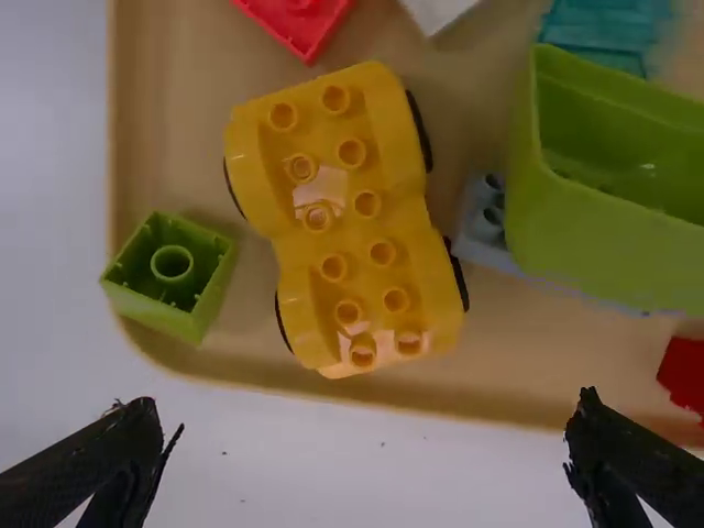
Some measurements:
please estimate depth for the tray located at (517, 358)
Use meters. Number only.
0.173
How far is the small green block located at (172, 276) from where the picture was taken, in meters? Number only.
0.154
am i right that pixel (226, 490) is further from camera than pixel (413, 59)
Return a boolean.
true
